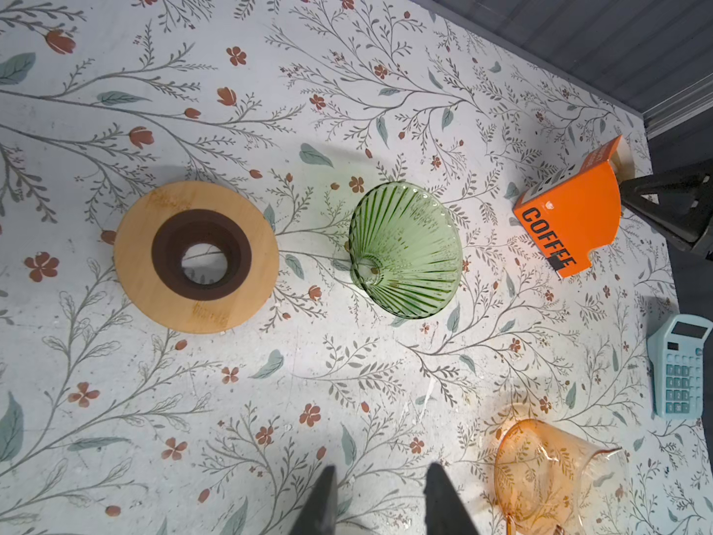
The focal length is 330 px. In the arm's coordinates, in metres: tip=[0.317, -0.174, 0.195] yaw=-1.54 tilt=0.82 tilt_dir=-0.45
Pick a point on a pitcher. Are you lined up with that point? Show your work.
Pitcher: at (559, 477)
Where the gripper would land if lowered straight down: (270, 422)
Gap right in the picture: about 0.255 m
Gap up in the picture: about -0.054 m
Picture right, in the arm's axes = (cos(yaw), sin(yaw)) = (cos(-1.54), sin(-1.54)) = (0.031, -1.000)
Picture up, in the arm's axes = (-sin(yaw), cos(yaw)) = (1.000, 0.031)
Move = gap right * picture right + gap up * picture up = 0.255 * (0.031, -1.000) + (-0.054) * (1.000, 0.031) = (-0.046, -0.257) m
Goal = tip + move = (0.317, -0.174) + (-0.046, -0.257) = (0.271, -0.431) m
Distance to move = sqrt((-0.046)^2 + (-0.257)^2) = 0.261 m
Lined up (within 0.02 m)? 0.261 >= 0.02, so no
